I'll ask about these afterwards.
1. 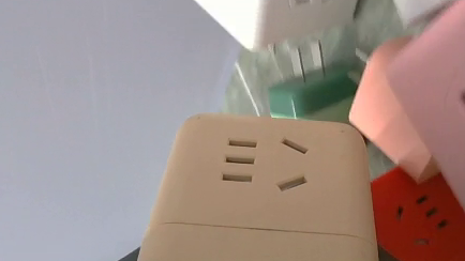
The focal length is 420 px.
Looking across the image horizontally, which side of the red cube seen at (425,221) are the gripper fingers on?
left
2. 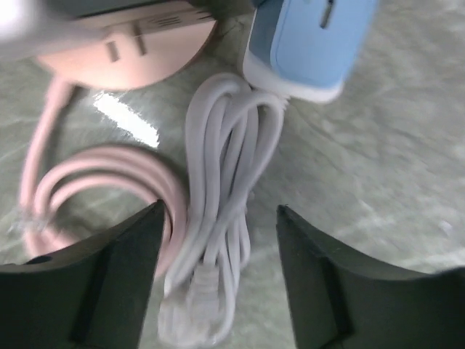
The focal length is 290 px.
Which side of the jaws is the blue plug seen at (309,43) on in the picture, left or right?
right
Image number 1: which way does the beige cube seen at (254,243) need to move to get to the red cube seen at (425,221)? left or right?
right
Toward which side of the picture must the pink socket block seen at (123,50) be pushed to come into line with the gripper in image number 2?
right
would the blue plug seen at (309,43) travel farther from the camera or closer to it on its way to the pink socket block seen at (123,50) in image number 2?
farther
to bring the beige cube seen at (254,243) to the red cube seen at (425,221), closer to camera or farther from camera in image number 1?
farther
